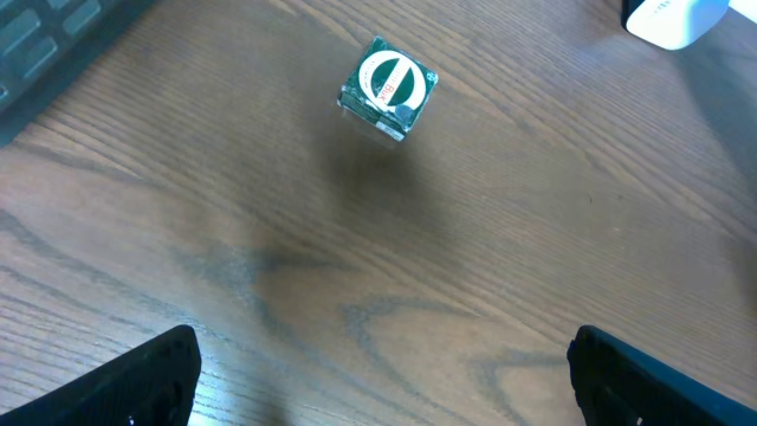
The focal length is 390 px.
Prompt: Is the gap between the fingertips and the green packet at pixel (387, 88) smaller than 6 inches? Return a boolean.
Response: false

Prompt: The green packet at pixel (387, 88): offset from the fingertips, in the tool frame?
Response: right: 0.2 inches / up: 1.1 inches / forward: 9.5 inches

